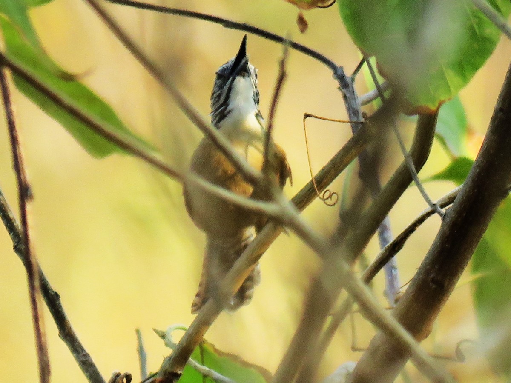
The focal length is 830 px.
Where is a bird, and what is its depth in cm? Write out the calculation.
Position in the image: (222, 173)
Edge pixels: (225, 308), (244, 36)
Apparent size = √((244 - 225)² + (308 - 36)²) = 273 px
Real size ≈ 15.0 cm
Distance from the camera = focal length × real size / apparent size = 830 × 15.0 / 273 = 45.6 cm
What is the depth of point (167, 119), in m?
0.281
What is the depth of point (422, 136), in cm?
33.0
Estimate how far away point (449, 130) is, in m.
0.419
